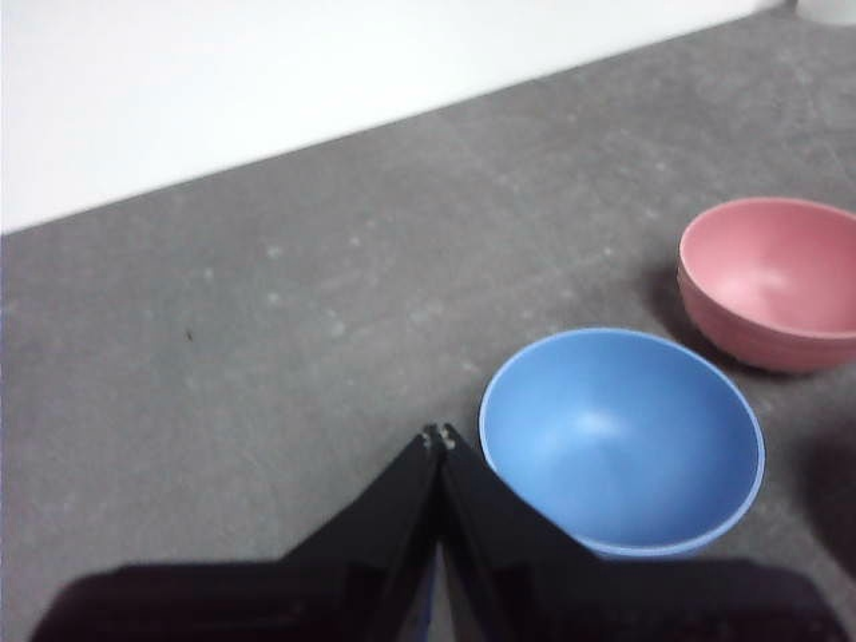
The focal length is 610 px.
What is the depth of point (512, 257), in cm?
57.2
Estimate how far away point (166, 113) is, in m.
0.68
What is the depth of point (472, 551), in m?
0.08
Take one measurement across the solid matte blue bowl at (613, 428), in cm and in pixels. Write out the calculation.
Actual span: about 15.2 cm
Edge pixels: (515, 356), (736, 521)
Span in the image = sqrt((736 - 515)^2 + (521 - 356)^2) = 276 px
